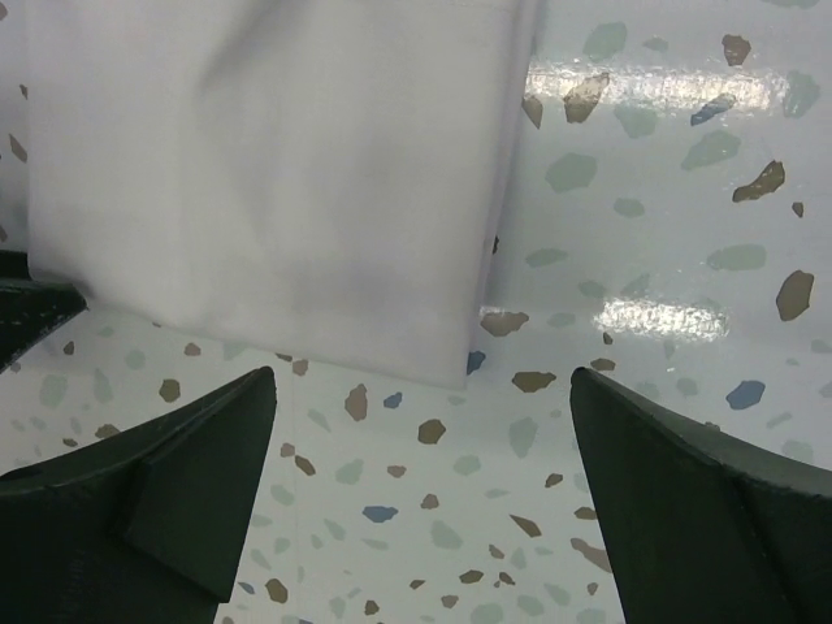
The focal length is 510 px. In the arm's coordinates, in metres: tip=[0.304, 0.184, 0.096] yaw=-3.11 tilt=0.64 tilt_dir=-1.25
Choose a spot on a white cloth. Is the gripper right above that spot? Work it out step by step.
White cloth: pixel (269, 174)
Spot straight below the gripper: (462, 313)
Gap right in the picture ≈ -0.084 m
Gap up in the picture ≈ 0.060 m
Picture right, in the arm's axes = (cos(yaw), sin(yaw)) = (cos(-3.11), sin(-3.11)) = (-1.000, -0.032)
Picture up, in the arm's axes = (-sin(yaw), cos(yaw)) = (0.032, -1.000)
Move = gap right * picture right + gap up * picture up = -0.084 * (-1.000, -0.032) + 0.060 * (0.032, -1.000) = (0.086, -0.057) m
New position = tip + move = (0.304, 0.184) + (0.086, -0.057) = (0.390, 0.127) m
Distance to move = sqrt(0.086^2 + (-0.057)^2) = 0.103 m
Lined up (within 0.02 m)? 0.103 >= 0.02, so no
